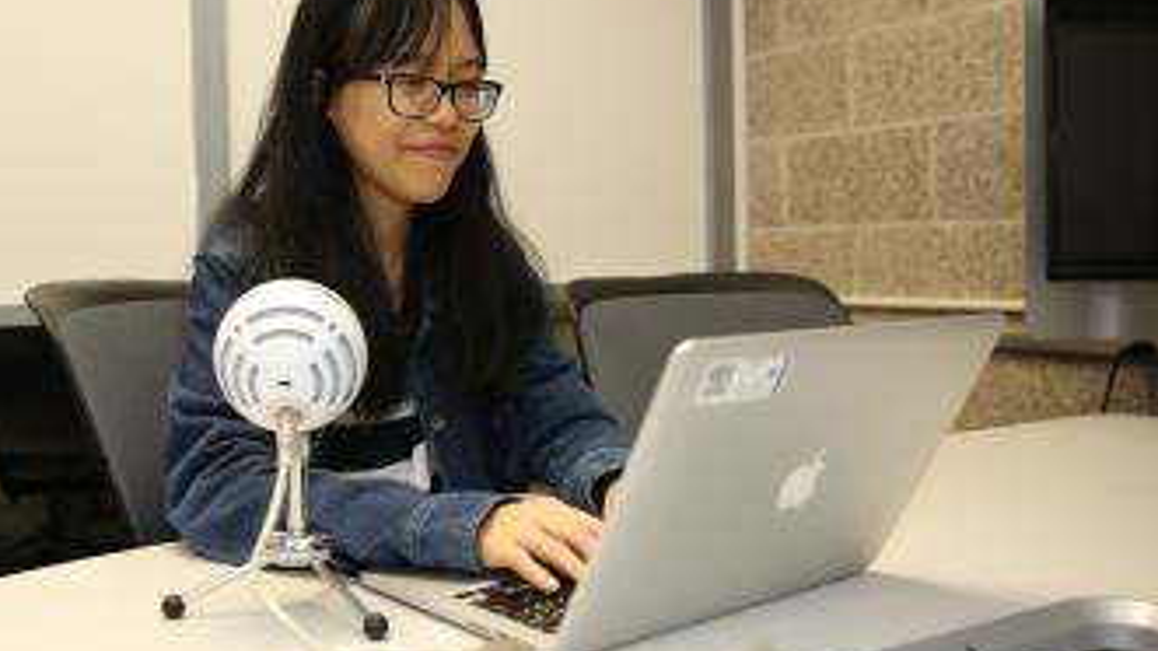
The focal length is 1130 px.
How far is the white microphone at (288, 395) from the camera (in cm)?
80.2
